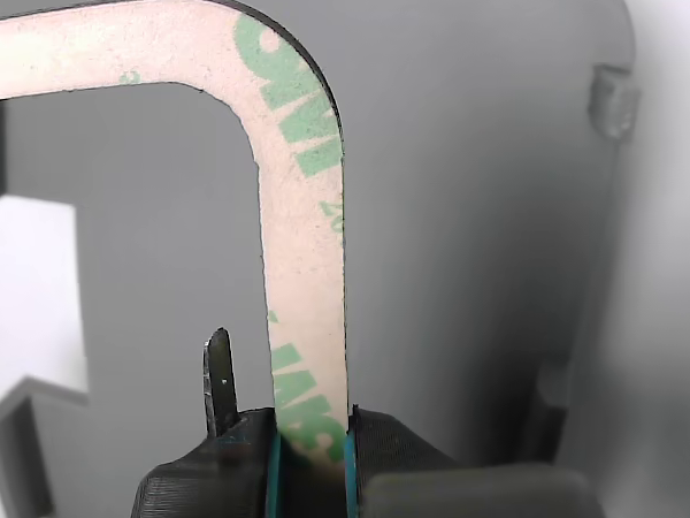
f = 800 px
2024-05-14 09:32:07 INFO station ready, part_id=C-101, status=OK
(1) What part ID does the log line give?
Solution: C-101
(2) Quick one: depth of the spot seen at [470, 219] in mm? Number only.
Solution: 189
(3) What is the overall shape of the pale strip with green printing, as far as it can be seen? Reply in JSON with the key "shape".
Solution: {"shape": "bent strip with a rounded corner"}
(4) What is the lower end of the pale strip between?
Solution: The gripper's two jaws
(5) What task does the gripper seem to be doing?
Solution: It seems to be holding or moving a bent piece that has a printed backing on one face.
